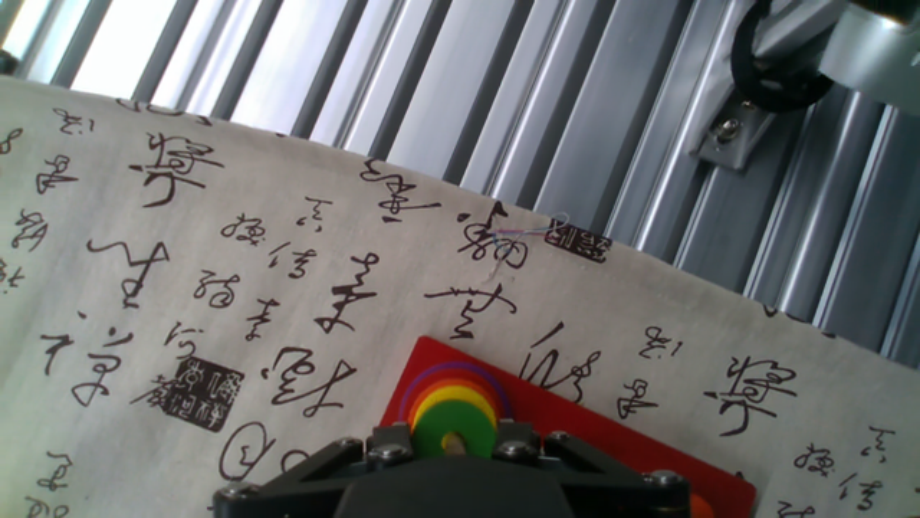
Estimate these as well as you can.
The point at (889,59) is 7.3 in above the tabletop.
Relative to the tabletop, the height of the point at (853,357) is 0.6 in.
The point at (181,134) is 0.7 in above the tabletop.
